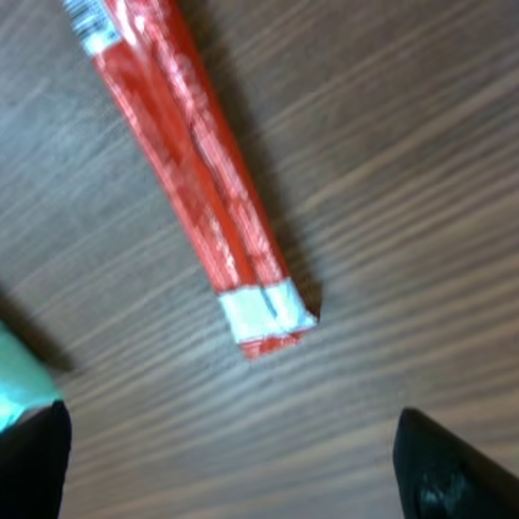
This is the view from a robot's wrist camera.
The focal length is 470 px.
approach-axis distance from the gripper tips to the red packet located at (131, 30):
6.0 cm.
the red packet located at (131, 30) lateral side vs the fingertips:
Left.
